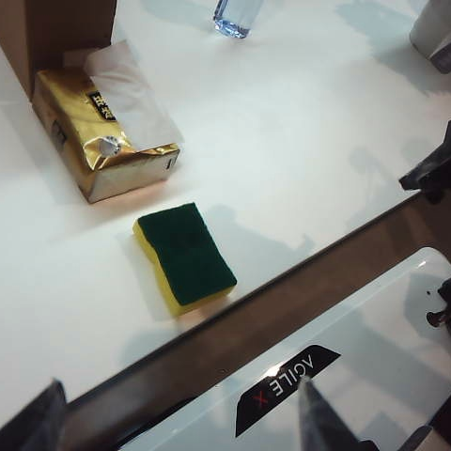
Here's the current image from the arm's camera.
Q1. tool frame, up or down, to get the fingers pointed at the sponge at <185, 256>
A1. down

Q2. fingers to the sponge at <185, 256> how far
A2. 13.2 in

